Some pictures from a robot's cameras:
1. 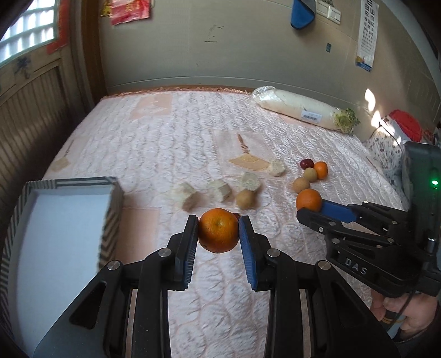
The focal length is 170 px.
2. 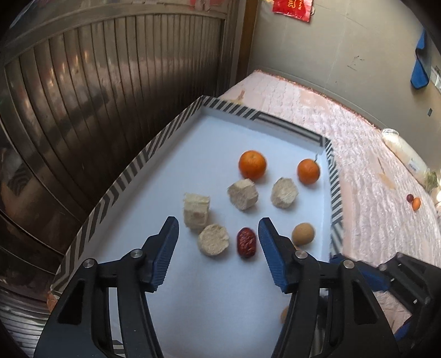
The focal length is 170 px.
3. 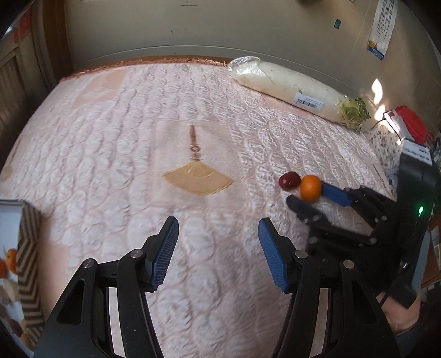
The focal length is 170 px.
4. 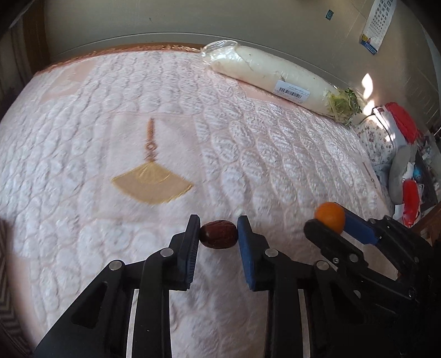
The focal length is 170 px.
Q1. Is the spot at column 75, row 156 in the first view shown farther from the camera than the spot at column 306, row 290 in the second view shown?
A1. yes

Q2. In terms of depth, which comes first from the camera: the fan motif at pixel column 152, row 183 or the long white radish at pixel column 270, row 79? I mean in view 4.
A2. the fan motif

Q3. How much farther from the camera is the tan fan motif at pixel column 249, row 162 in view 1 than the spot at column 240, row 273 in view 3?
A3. 14.8 cm

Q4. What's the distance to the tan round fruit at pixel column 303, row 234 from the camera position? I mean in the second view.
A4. around 14.7 cm

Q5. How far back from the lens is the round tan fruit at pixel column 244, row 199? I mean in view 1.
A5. around 21.5 cm

